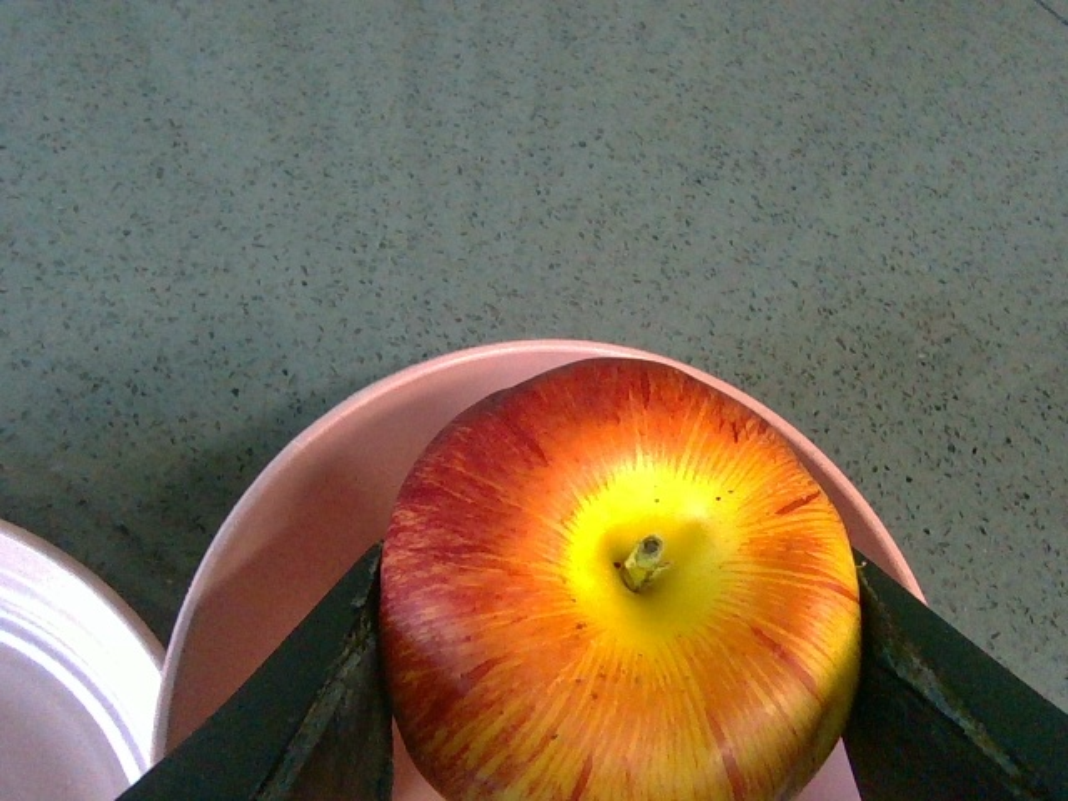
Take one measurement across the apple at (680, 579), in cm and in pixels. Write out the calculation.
Real span ≈ 5.9 cm
Edge pixels: (381, 579), (855, 579)
Apparent span = 855 − 381 = 474 px
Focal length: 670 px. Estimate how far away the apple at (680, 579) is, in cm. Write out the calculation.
Distance = focal length × real span ÷ apparent span = 670 × 5.9 ÷ 474 = 8.3 cm
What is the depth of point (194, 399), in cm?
18.2
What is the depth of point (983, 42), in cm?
33.5
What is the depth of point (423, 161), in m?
0.24
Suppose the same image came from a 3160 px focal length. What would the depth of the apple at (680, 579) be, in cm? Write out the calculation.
Distance = focal length × real span ÷ apparent span = 3160 × 5.9 ÷ 474 = 39.3 cm
